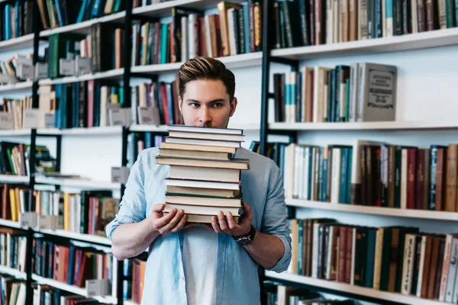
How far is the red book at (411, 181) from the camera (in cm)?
246.5
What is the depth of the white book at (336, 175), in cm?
269.5
